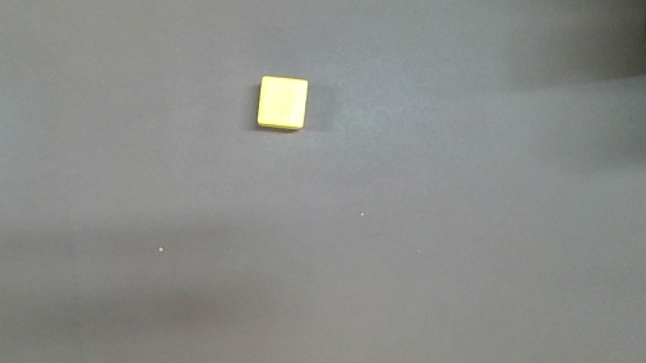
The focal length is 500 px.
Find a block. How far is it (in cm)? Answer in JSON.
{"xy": [284, 104], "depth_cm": 52.9}
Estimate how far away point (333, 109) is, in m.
0.569
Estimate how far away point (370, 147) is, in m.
0.574
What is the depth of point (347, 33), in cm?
55.5
